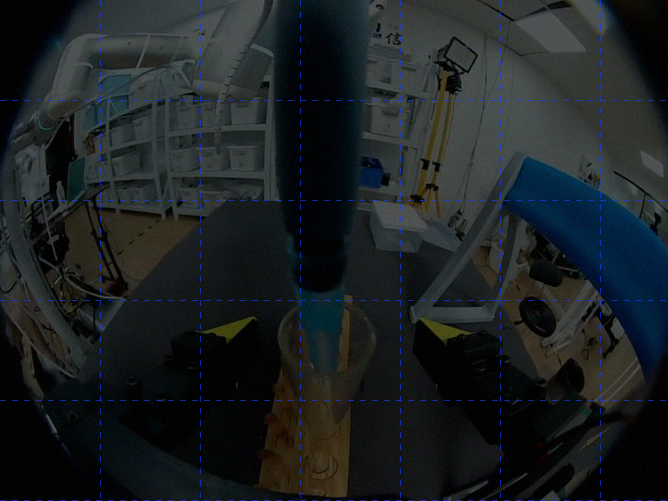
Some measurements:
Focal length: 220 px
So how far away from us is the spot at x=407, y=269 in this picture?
41.7 cm
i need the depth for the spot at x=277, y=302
31.3 cm
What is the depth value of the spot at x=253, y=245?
42.8 cm
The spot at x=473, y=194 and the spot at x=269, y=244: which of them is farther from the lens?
The spot at x=473, y=194
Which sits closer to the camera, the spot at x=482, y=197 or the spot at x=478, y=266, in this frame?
The spot at x=478, y=266
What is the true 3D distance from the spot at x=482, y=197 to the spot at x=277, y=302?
275.6 cm
